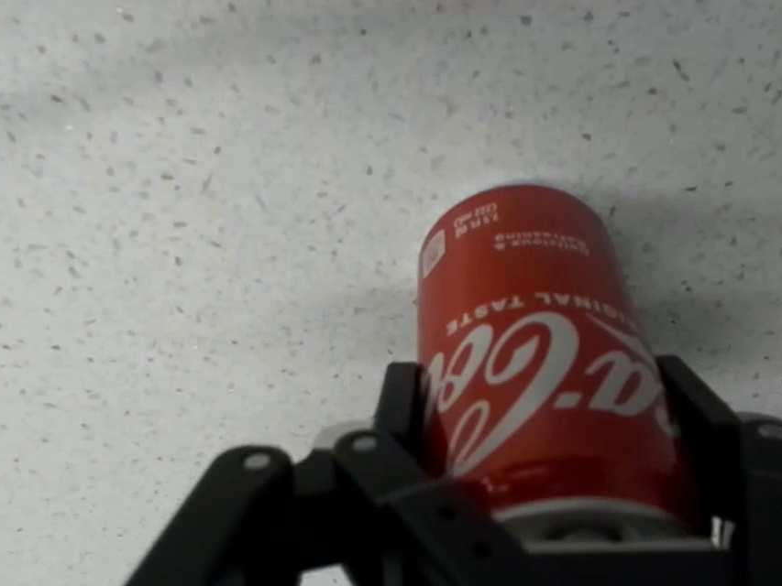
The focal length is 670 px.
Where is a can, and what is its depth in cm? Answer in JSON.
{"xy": [546, 419], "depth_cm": 12.5}
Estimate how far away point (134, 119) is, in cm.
17.7
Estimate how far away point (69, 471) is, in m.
0.282
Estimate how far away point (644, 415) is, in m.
0.130
